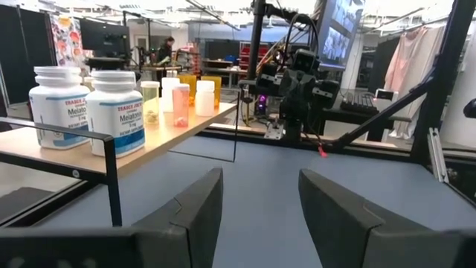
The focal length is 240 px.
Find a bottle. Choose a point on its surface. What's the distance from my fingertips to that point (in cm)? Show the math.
Where the fingertips would meet: pixel (262, 178), depth ≈ 11.0 cm
Bottle: pixel (114, 100), depth ≈ 23.7 cm
Forward = object depth - fingertip depth = 23.7 - 11.0 = 12.7 cm
Right of the fingertips ≈ -13.4 cm
Down from the fingertips ≈ -5.4 cm
Total distance = √(forward² + right² + down²) = √(12.7² + (-13.4)² + (-5.4)²) = 19.2 cm
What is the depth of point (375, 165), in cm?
53.9
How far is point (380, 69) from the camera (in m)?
2.951
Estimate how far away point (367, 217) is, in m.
0.062
